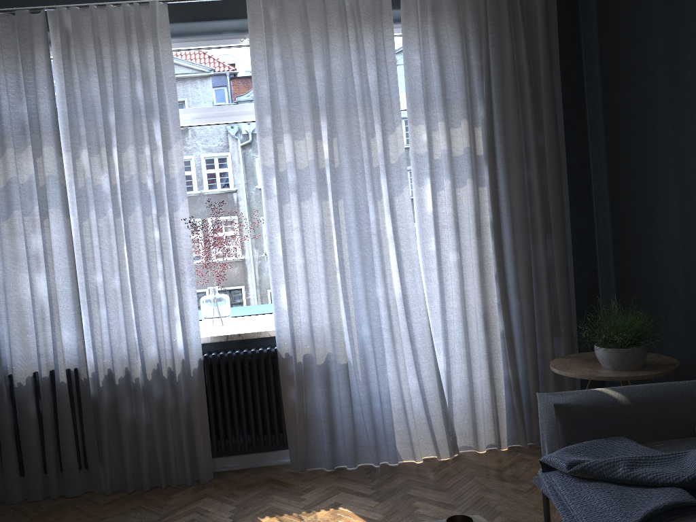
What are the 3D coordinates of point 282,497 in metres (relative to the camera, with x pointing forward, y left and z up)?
(3.21, 0.35, -1.21)

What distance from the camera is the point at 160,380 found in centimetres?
351

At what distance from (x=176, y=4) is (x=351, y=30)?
106 cm

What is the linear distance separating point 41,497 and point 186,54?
9.19 ft

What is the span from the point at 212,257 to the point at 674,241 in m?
2.66

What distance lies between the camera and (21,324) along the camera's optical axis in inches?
135

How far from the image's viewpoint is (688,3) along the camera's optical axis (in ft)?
9.07

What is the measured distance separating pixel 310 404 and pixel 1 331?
1.83 m

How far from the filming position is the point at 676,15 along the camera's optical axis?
285 centimetres

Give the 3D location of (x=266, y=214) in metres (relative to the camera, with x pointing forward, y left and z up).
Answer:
(3.51, 0.48, 0.33)

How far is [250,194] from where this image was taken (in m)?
3.88

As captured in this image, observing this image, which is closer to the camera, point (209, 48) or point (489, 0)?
point (489, 0)

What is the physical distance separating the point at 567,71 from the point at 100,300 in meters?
3.16

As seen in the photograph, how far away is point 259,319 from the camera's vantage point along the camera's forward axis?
3.89 meters

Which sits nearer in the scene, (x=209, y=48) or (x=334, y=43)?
(x=334, y=43)

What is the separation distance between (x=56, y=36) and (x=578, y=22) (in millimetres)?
3119

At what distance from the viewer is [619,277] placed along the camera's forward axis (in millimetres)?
3598

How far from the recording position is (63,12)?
132 inches

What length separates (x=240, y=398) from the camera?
11.7 feet

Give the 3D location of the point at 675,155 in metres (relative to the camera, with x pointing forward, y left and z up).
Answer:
(2.96, -1.61, 0.57)
